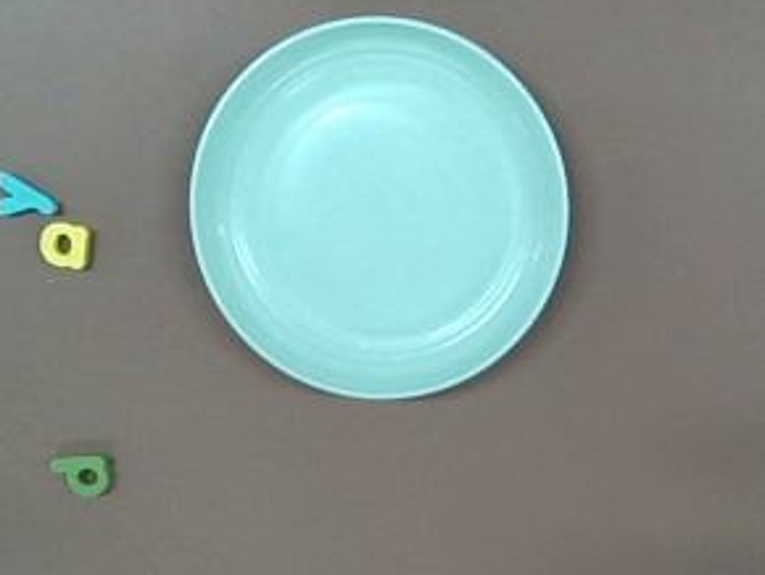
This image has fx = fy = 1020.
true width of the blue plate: 20 centimetres
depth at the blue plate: 55 centimetres
